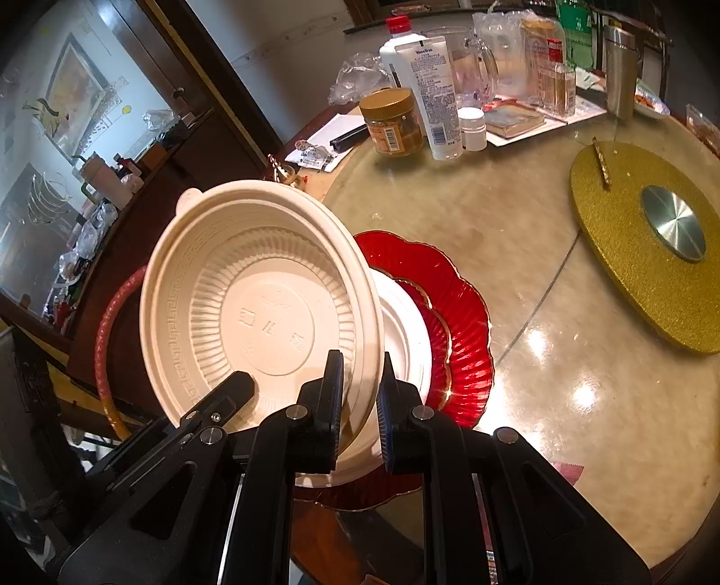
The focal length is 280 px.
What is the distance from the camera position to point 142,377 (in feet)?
2.37

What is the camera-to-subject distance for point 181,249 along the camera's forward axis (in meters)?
0.14

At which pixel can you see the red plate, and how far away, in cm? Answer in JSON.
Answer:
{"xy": [459, 315], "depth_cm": 16.8}

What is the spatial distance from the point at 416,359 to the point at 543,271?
0.18 m

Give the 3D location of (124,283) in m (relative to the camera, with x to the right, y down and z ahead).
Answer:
(-0.766, -0.034, 0.678)

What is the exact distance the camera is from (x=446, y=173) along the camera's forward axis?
329 mm

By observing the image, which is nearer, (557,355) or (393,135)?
(557,355)

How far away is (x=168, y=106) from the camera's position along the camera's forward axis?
913mm

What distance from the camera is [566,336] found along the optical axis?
19.1cm

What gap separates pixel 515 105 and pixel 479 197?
221mm

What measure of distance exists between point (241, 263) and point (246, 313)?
0.101ft

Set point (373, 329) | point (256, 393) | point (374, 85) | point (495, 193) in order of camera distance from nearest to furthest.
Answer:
point (373, 329) → point (256, 393) → point (495, 193) → point (374, 85)

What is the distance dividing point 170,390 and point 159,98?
154.0 centimetres

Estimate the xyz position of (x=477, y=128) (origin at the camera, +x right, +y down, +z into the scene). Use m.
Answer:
(0.146, -0.201, 0.270)

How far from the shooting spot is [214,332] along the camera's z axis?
16.3 cm

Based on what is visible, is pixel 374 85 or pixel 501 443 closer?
pixel 501 443

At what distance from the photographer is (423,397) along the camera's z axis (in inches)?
5.28

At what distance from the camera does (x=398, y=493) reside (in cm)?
11.9
